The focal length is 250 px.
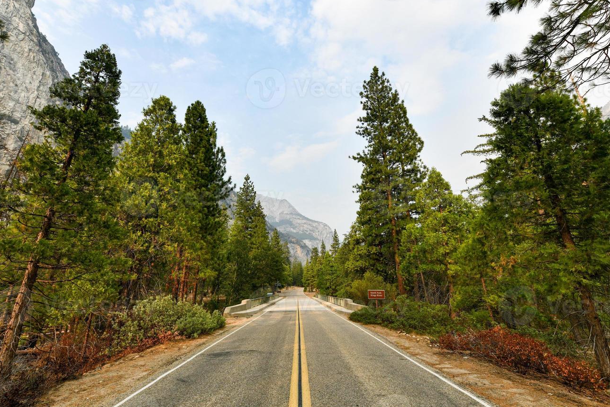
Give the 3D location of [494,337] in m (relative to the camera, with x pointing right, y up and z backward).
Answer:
(6.52, -4.67, -8.82)

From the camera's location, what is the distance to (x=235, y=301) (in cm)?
2939

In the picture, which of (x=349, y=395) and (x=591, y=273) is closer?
(x=349, y=395)

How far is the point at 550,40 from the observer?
18.8 ft

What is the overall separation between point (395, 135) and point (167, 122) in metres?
18.7

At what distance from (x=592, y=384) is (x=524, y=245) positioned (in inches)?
154

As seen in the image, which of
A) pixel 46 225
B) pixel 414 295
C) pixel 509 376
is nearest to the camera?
pixel 509 376

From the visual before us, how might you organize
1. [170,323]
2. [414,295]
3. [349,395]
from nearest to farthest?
[349,395] → [170,323] → [414,295]

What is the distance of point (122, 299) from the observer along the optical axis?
13.6 meters

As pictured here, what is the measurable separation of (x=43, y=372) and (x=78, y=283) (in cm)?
393

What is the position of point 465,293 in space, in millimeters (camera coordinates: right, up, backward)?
(9603, -5447, -15383)

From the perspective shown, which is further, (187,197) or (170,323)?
(187,197)

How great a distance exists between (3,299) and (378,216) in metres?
23.0

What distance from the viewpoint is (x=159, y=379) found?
6312 mm

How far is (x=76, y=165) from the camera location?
9244 millimetres

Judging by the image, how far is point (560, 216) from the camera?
7.83 metres

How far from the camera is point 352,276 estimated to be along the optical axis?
35034mm

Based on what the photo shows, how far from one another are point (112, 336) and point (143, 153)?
10.2m

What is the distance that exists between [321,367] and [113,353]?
9.04m

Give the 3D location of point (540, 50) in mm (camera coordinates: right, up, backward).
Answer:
(5143, 3323, -5867)

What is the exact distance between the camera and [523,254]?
8.28m

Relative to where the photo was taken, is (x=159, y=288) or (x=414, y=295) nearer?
(x=159, y=288)

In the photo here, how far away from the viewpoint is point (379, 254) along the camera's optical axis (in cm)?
2440
